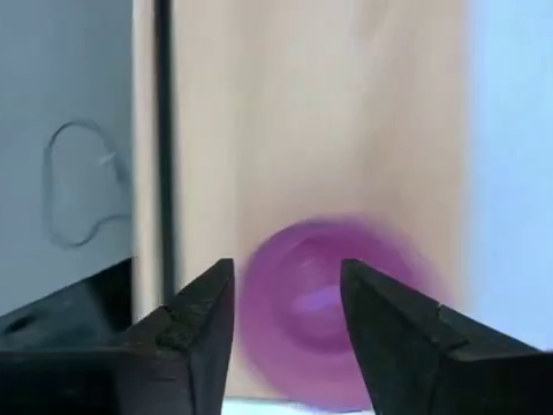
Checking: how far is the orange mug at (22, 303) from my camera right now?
This image doesn't seem to have an orange mug in it.

Which one is more distant from the lens: the bowl at (326, 293) or the point at (17, 228)?
The point at (17, 228).

